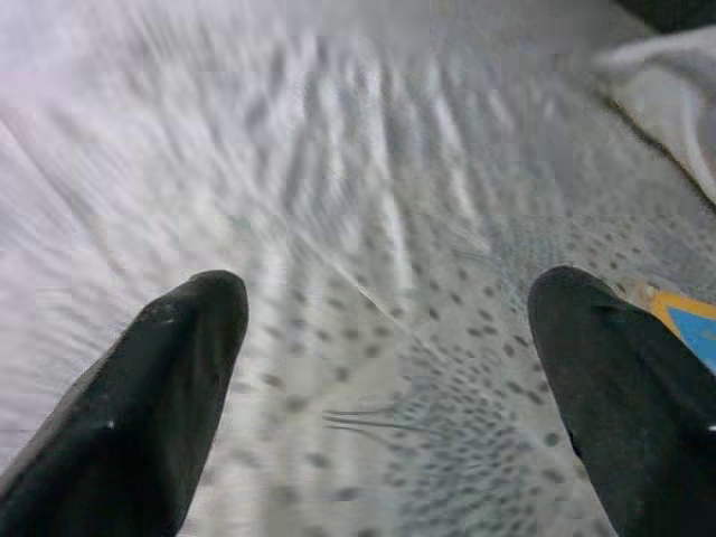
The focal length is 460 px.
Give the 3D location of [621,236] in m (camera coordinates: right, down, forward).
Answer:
(0.188, -0.022, 0.329)

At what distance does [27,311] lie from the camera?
193 mm

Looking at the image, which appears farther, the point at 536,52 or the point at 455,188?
the point at 536,52

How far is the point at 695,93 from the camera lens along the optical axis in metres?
0.459

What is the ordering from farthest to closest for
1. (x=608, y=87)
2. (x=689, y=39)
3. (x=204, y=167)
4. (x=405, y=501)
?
(x=608, y=87), (x=689, y=39), (x=204, y=167), (x=405, y=501)

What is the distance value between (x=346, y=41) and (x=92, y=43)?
0.240 m

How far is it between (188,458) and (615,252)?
318mm

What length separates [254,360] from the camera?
198 mm

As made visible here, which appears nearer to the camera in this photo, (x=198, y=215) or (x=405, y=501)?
(x=405, y=501)

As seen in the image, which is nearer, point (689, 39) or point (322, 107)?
point (322, 107)

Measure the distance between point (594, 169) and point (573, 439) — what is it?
14.68 inches

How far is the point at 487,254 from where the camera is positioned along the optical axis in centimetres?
28.1

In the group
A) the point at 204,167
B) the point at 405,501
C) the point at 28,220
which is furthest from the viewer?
the point at 204,167

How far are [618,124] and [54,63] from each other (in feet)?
1.711

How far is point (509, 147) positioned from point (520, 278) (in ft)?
0.540

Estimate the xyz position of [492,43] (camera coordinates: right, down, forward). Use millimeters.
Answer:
(169, -290, 588)

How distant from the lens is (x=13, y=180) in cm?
24.5

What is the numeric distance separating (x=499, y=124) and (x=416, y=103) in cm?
7.9

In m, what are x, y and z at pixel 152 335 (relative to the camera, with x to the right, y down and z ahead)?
(-0.032, 0.010, 0.068)

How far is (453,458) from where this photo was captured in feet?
0.612

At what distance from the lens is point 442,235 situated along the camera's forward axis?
286mm

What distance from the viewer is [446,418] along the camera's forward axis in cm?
19.8

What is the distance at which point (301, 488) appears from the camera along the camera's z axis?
0.166 metres
